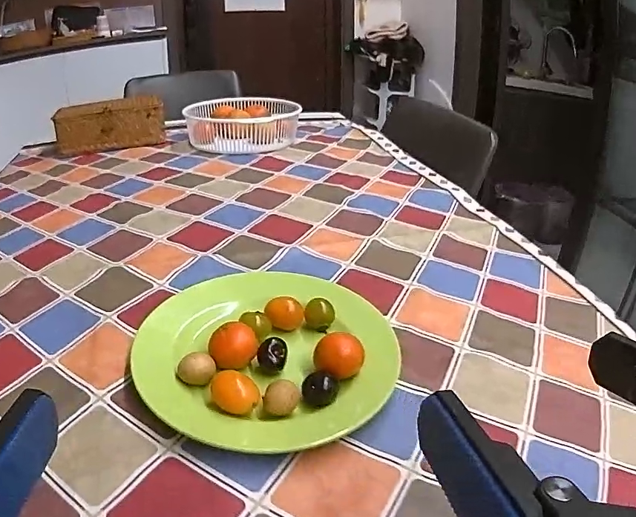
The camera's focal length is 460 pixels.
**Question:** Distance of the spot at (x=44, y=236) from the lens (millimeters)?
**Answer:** Roughly 559 millimeters

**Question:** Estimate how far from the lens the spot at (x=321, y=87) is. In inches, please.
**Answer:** Roughly 99.5 inches

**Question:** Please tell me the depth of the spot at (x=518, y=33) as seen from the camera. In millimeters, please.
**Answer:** Roughly 2323 millimeters

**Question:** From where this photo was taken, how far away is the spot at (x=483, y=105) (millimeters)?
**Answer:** Roughly 1971 millimeters

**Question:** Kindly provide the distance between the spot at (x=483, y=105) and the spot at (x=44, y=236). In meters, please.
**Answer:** Roughly 1.962 meters

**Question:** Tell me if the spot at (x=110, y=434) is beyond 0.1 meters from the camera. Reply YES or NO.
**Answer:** YES

